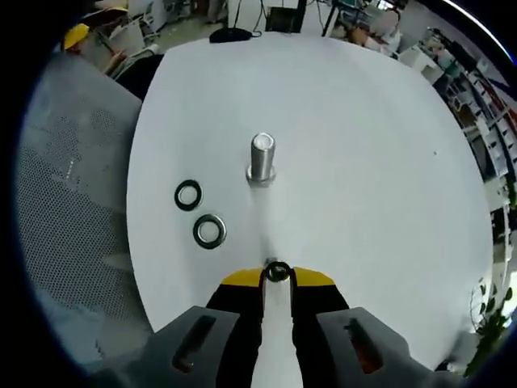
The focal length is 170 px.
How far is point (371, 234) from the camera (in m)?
0.19
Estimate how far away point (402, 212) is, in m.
0.20
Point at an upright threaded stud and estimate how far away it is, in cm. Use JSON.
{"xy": [261, 159], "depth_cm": 14.3}
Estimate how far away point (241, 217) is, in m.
0.18
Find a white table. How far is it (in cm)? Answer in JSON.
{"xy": [363, 162], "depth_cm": 21.7}
